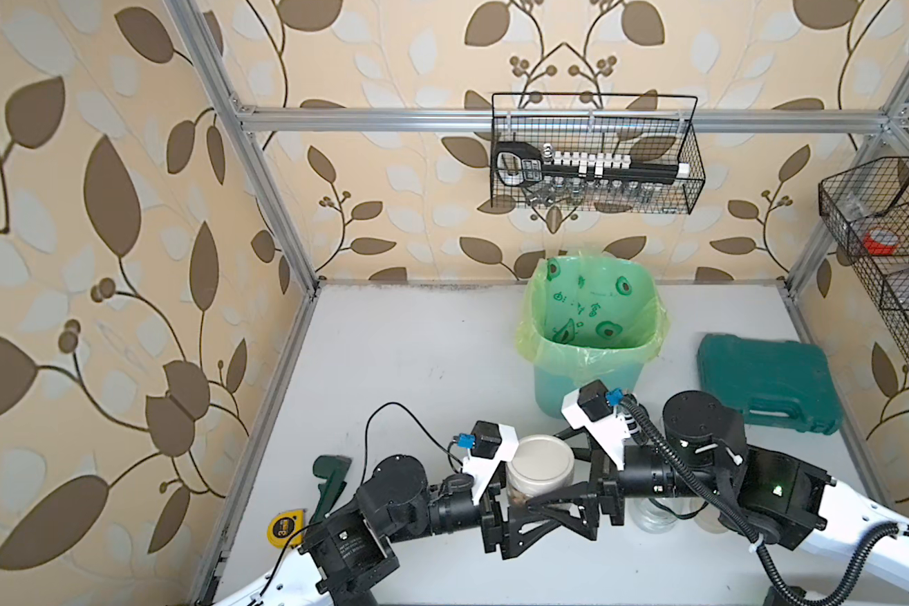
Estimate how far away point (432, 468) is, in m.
0.58
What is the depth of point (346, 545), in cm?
54.1
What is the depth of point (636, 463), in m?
0.54
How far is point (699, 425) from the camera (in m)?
0.47
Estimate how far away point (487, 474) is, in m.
0.55
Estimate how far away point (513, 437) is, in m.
0.56
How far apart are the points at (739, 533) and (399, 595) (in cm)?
59.8
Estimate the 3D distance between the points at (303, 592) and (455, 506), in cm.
16.9
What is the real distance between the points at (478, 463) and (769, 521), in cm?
28.9
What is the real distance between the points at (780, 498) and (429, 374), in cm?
73.1
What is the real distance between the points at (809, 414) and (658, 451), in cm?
55.4
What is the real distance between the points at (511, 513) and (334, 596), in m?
0.20
